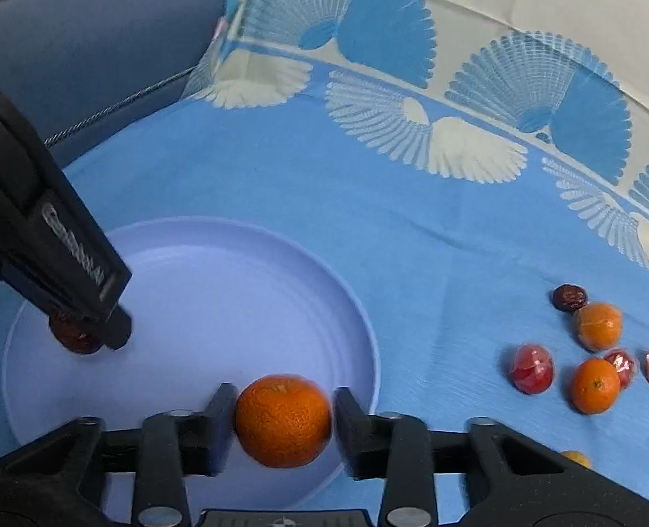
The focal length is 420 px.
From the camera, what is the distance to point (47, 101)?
0.920ft

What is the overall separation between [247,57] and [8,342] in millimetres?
478

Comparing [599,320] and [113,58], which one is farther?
[113,58]

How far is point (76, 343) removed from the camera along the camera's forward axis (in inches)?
6.43

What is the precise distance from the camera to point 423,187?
40.4cm

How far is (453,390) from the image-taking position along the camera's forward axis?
0.780ft

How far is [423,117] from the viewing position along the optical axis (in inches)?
20.08

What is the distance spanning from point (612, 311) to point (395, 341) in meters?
0.183

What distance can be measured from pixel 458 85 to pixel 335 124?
7.11 inches

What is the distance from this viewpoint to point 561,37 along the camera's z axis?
42.7cm

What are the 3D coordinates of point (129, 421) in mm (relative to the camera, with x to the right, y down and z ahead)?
(-95, 77, 181)

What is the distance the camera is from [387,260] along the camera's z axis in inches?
12.43

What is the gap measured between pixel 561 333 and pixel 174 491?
0.312 metres

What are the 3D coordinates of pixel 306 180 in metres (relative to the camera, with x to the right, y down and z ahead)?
(-0.016, -0.075, 0.378)

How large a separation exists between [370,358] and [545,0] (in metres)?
0.510

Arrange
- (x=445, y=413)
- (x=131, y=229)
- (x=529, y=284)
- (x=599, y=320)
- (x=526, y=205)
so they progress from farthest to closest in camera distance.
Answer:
(x=526, y=205)
(x=529, y=284)
(x=599, y=320)
(x=131, y=229)
(x=445, y=413)

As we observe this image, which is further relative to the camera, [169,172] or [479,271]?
[169,172]

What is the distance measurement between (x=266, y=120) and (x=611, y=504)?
0.468 metres

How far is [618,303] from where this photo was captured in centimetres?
33.1

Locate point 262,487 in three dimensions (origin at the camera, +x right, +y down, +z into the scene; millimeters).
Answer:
(-26, 99, 167)

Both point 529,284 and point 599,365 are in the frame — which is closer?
point 599,365

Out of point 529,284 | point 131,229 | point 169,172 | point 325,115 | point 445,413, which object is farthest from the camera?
point 325,115

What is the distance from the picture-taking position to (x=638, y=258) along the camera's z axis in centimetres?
39.8
